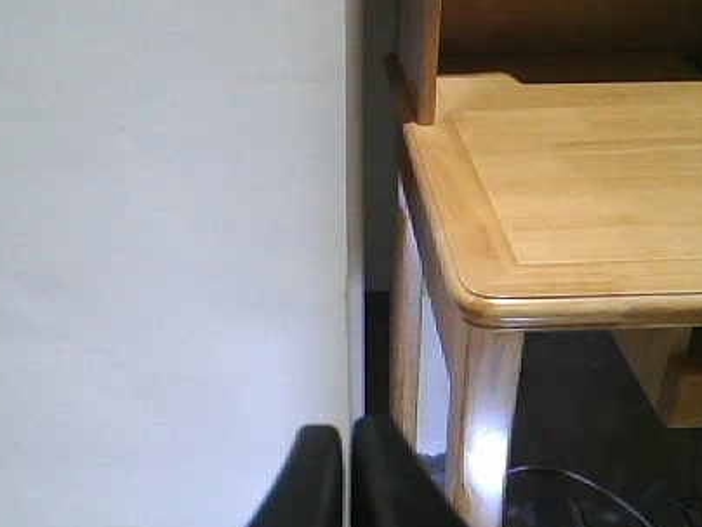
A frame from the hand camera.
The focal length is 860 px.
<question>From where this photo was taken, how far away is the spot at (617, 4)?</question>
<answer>about 94.9 cm</answer>
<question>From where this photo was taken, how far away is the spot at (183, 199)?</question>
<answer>about 79.7 cm</answer>
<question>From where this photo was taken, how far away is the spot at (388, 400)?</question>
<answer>about 124.6 cm</answer>
